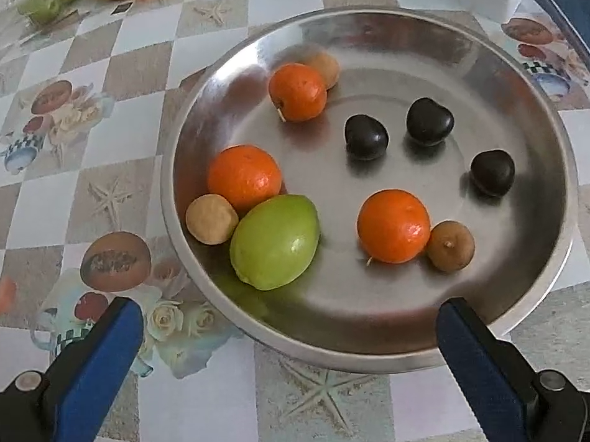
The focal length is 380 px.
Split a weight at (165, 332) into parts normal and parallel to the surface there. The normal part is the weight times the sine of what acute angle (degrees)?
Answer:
about 90 degrees
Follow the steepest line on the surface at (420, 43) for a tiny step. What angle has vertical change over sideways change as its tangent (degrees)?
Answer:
about 54 degrees
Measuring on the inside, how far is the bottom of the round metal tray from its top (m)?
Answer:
about 0.032 m
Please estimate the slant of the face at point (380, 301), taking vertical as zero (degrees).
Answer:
about 87 degrees
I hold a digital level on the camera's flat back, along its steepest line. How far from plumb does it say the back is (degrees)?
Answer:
about 65 degrees
